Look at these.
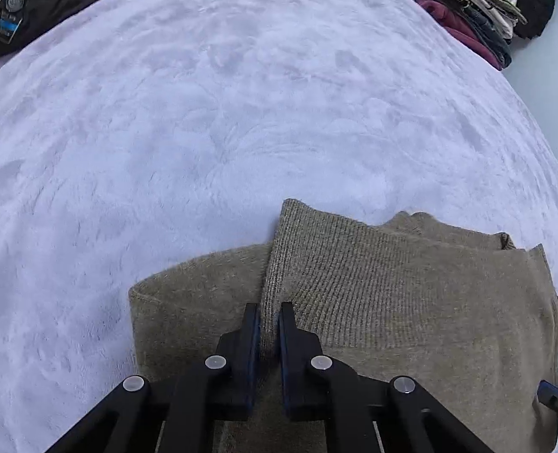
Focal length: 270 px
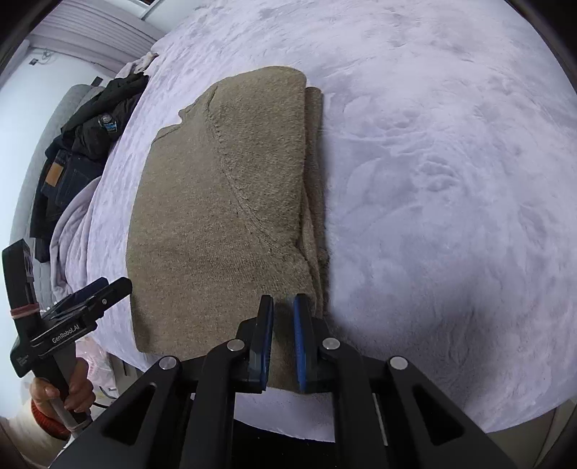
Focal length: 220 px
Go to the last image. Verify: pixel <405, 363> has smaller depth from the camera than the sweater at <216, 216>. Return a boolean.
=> true
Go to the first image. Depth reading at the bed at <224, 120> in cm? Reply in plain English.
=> Somewhere near 17.6 cm.
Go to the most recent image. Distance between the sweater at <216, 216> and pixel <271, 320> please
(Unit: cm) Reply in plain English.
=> My estimate is 8.2 cm.
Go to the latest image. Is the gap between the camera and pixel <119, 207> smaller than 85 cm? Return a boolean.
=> true
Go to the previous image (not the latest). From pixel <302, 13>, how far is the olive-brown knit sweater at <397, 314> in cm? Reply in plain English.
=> Somewhere around 37.1 cm.
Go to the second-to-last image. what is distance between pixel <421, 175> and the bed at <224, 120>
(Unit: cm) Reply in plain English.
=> 16.3 cm or so.
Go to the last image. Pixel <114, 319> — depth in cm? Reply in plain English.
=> About 35.2 cm.
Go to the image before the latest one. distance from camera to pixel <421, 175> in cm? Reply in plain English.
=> 19.9 cm.
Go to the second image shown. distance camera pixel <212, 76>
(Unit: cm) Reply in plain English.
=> Approximately 27.7 cm.
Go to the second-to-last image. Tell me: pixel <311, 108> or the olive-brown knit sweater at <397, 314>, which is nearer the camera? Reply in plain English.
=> I'd say the olive-brown knit sweater at <397, 314>.
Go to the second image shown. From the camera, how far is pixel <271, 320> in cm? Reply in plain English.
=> I'd say 9.8 cm.
